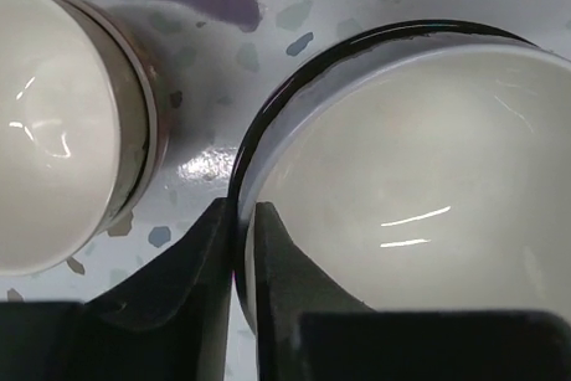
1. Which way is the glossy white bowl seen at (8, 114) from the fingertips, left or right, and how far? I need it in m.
0.120 m left
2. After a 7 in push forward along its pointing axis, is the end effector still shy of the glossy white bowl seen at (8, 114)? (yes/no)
no
